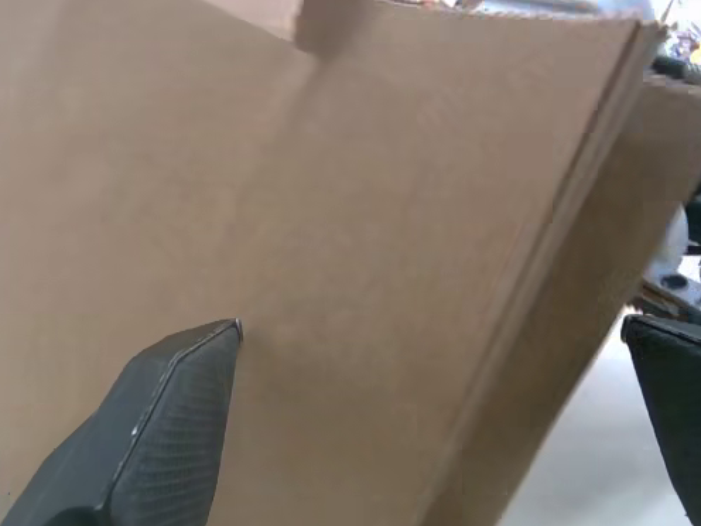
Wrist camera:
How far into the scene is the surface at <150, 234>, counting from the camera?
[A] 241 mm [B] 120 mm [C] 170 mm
B
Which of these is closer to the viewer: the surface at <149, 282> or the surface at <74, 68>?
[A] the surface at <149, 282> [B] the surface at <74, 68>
A
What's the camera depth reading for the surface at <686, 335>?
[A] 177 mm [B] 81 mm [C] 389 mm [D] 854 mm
B
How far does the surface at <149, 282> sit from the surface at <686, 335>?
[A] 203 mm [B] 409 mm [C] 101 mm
C
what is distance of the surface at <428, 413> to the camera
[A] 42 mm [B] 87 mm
B
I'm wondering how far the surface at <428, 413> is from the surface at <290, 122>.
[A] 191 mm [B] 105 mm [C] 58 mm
C
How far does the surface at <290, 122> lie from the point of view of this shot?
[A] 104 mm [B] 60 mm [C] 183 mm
A
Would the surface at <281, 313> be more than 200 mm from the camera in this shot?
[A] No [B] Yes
A
